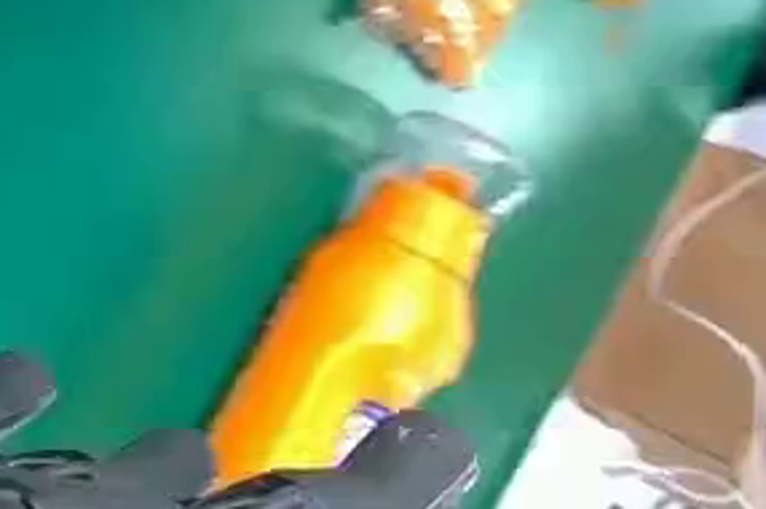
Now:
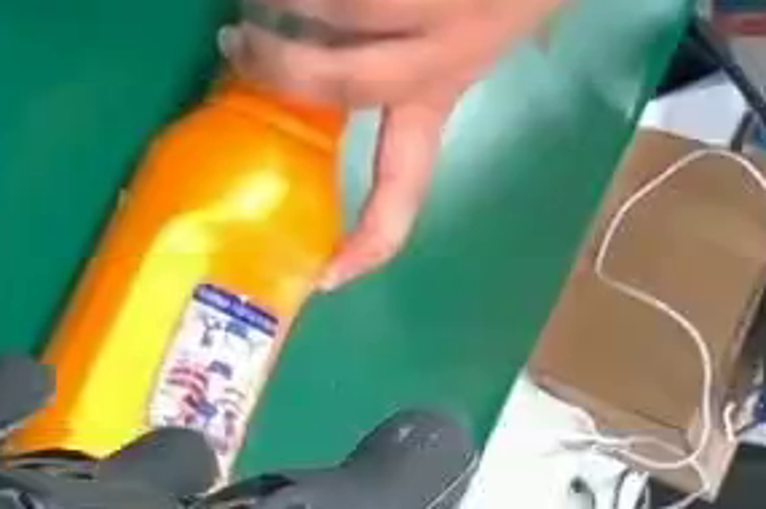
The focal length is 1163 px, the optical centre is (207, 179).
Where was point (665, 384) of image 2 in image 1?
[716, 414]
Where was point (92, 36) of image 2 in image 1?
out of view
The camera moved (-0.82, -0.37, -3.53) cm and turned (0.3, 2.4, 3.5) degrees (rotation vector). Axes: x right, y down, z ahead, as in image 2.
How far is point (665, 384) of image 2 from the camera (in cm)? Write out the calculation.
In image 1: (716, 414)
Lens distortion: small
Without the rotation = (716, 414) rotated by (-0.3, -2.4, -3.5) degrees = (673, 387)
Disparity in x = 673 - 665 = 8 px, too small to triangulate
Depth by eye: about 80.8 cm
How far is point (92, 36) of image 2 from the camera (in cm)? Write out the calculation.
In image 1: out of view, so can't triangulate
Depth by eye: about 40.5 cm
